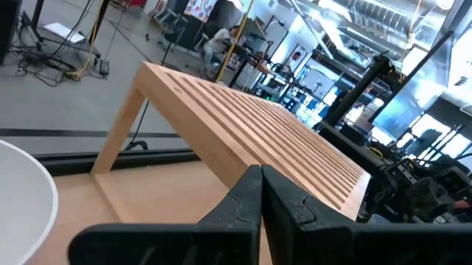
The TCP must translate sideways to align with the white bowl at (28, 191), by 0.179m left.
The fingertips would draw level with the white bowl after a forward move of 0.067m.
From the hand camera's perspective, the white bowl is offset from the gripper centerline by 0.052m down.
